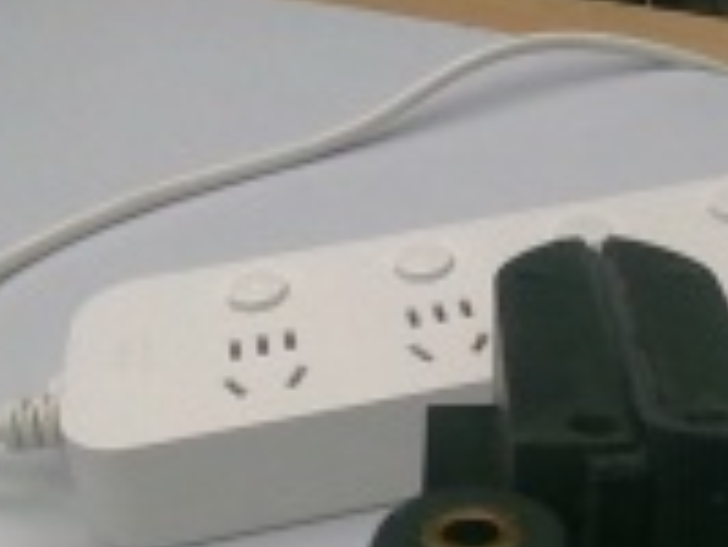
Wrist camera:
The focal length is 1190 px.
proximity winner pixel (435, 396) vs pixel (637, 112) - Pixel (435, 396)
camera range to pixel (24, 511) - 28.6 centimeters
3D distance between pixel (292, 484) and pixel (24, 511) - 6.8 centimeters
